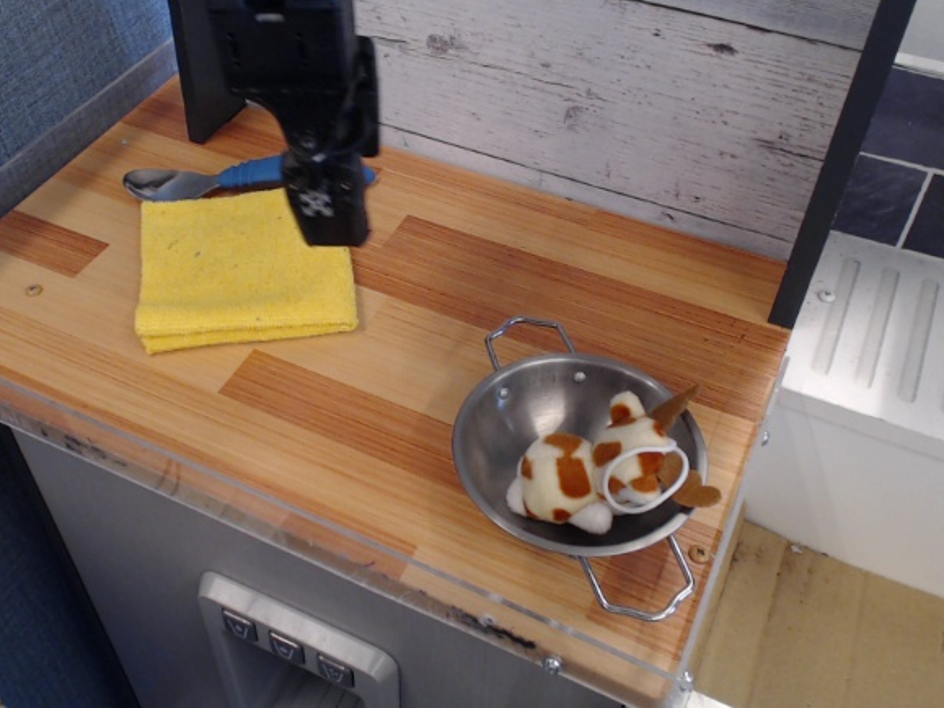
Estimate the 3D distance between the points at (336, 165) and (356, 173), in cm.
0.8
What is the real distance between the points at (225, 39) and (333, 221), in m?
0.08
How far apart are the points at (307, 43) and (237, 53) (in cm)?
2.6
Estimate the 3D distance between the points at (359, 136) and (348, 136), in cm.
0.5
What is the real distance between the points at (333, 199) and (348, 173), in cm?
1.2
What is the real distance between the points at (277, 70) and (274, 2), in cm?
2.8
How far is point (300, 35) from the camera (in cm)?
34.7
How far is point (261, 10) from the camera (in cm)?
34.0
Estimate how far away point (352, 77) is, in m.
0.36
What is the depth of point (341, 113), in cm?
35.8
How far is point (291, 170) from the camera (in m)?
0.36
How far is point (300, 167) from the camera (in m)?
0.36
